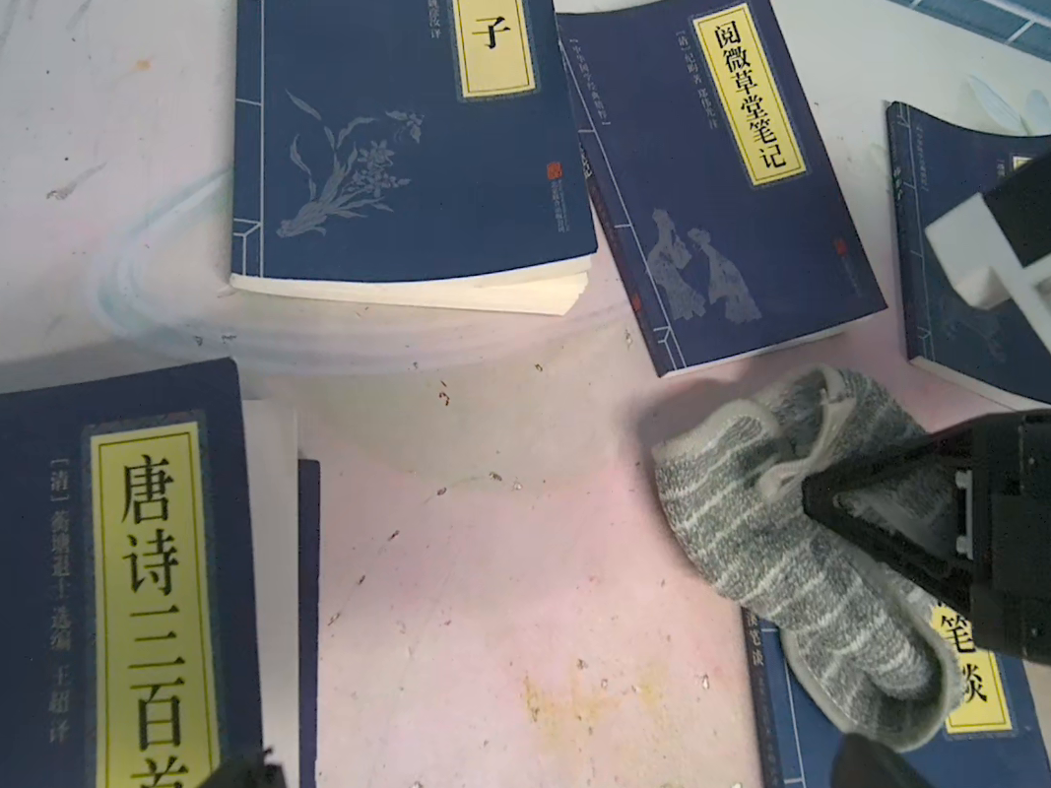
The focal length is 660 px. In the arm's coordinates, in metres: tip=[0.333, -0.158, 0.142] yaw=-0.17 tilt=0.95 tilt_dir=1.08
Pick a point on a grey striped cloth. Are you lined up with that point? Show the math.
Grey striped cloth: pixel (811, 596)
Spot straight below the gripper: (384, 722)
Error right in the image ≈ 0.147 m
Error up in the image ≈ 0.037 m
Image right, in the arm's axes = (cos(yaw), sin(yaw)) = (cos(-0.17), sin(-0.17)) = (0.986, -0.169)
Image up, in the arm's axes = (-sin(yaw), cos(yaw)) = (0.169, 0.986)
Move = error right × image right + error up × image up = 0.147 × (0.986, -0.169) + 0.037 × (0.169, 0.986) = (0.151, 0.012) m
New position = tip + move = (0.333, -0.158) + (0.151, 0.012) = (0.484, -0.146) m
Distance to move = √(0.151² + 0.012²) = 0.151 m
Lined up (within 0.02 m)? 0.151 ≥ 0.02, so no
